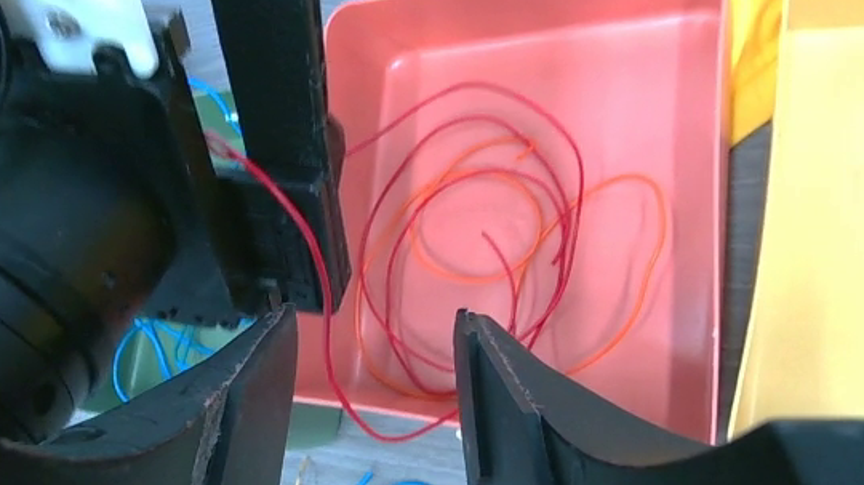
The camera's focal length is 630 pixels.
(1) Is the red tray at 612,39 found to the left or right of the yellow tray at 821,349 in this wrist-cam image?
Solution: Left.
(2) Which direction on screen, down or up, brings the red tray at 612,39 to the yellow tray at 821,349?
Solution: Down.
